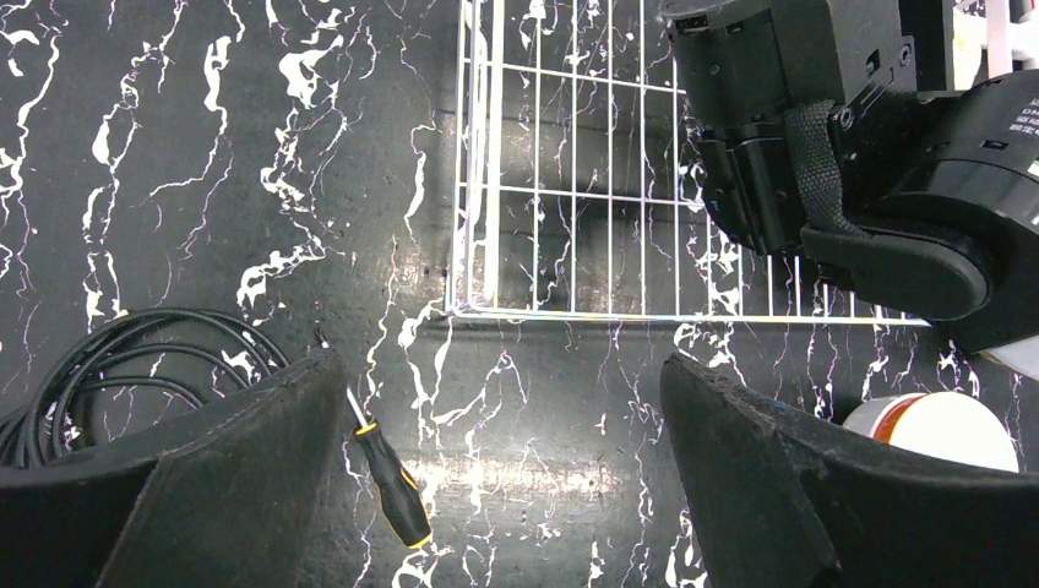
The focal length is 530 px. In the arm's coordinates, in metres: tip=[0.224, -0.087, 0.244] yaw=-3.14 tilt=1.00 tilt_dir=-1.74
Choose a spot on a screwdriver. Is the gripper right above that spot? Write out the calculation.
Screwdriver: at (395, 480)
Where the gripper would land: (419, 355)
Gap right in the picture ≈ -0.016 m
Gap up in the picture ≈ -0.079 m
Picture right, in the arm's axes = (cos(yaw), sin(yaw)) = (cos(-3.14), sin(-3.14)) = (-1.000, -0.002)
Picture up, in the arm's axes = (-sin(yaw), cos(yaw)) = (0.002, -1.000)
Move = gap right × picture right + gap up × picture up = -0.016 × (-1.000, -0.002) + (-0.079) × (0.002, -1.000) = (0.016, 0.079) m
New position = tip + move = (0.224, -0.087) + (0.016, 0.079) = (0.240, -0.008) m
Distance to move = √(0.016² + 0.079²) = 0.081 m
Lined up (within 0.02 m)? 0.081 ≥ 0.02, so no
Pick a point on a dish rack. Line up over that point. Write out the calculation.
Dish rack: at (589, 241)
Where the gripper would land: (419, 355)
Gap right in the picture ≈ 0.127 m
Gap up in the picture ≈ 0.088 m
Picture right, in the arm's axes = (cos(yaw), sin(yaw)) = (cos(-3.14), sin(-3.14)) = (-1.000, -0.002)
Picture up, in the arm's axes = (-sin(yaw), cos(yaw)) = (0.002, -1.000)
Move = gap right × picture right + gap up × picture up = 0.127 × (-1.000, -0.002) + 0.088 × (0.002, -1.000) = (-0.127, -0.088) m
New position = tip + move = (0.224, -0.087) + (-0.127, -0.088) = (0.097, -0.175) m
Distance to move = √((-0.127)² + (-0.088)²) = 0.155 m
Lined up before moving (within 0.02 m)? 0.155 ≥ 0.02, so no
